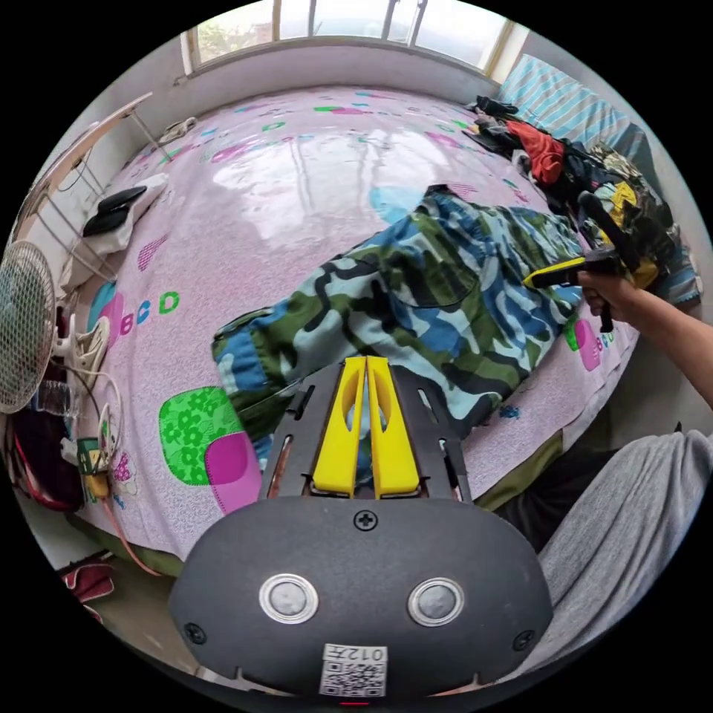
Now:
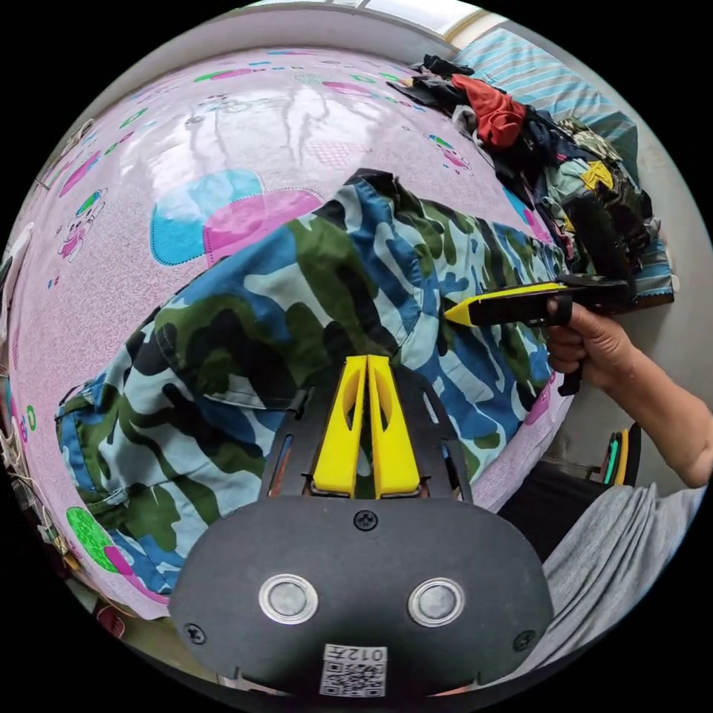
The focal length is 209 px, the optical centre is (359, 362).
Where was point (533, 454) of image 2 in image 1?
[596, 398]
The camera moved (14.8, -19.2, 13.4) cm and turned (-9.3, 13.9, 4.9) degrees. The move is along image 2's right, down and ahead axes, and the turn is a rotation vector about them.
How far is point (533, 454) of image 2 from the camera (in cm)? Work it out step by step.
Same point in image 1: (596, 398)
Lens distortion: too large to triangulate
Depth by eye ~ 29.2 cm
